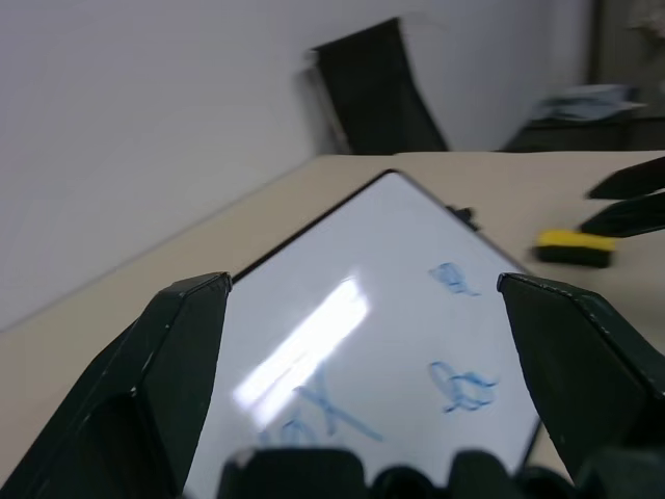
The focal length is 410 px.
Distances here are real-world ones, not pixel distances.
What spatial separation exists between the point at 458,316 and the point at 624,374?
23.1 centimetres

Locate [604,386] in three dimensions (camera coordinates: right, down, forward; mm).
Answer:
(44, 22, 66)

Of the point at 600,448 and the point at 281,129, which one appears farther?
the point at 281,129

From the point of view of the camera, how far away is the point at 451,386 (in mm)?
253

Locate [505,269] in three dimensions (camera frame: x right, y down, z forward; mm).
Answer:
(138, 14, 330)

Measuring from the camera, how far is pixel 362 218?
31.8cm

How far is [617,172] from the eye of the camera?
33.4 centimetres

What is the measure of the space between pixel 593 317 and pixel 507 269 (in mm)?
278

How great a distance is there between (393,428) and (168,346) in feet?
0.622

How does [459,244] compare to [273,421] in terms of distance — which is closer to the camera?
[273,421]

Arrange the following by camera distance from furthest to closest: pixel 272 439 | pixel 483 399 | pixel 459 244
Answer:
pixel 459 244, pixel 483 399, pixel 272 439

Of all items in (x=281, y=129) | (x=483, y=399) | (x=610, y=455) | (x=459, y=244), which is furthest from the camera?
(x=281, y=129)

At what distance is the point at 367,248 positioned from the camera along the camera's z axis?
300 mm

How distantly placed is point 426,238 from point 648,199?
0.514ft

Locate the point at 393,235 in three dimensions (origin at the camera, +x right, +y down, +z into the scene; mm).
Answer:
(46, -13, 317)

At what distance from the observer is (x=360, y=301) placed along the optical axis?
0.270m

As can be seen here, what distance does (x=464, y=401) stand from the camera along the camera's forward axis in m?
0.249

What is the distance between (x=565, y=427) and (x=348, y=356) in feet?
0.572

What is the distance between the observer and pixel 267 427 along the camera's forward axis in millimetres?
208

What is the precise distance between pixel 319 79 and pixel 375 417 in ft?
2.659

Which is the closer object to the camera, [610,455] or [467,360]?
[610,455]

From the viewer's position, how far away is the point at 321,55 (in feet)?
2.876

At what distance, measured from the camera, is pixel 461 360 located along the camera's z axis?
266 millimetres
